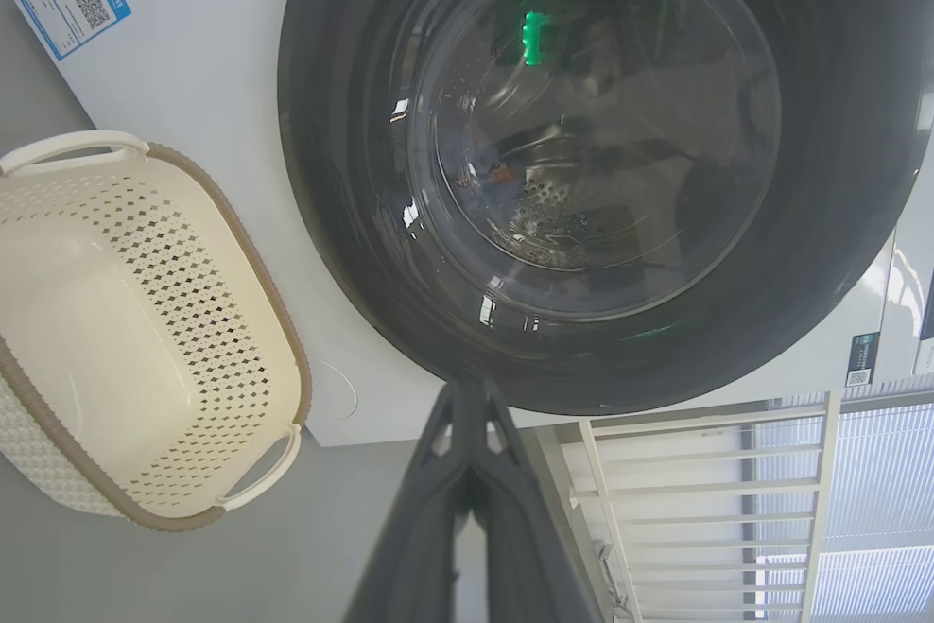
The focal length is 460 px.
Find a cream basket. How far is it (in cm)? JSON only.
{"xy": [103, 330], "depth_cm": 42.8}
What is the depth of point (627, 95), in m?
0.369
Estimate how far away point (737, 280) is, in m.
0.381
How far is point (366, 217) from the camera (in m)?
0.393
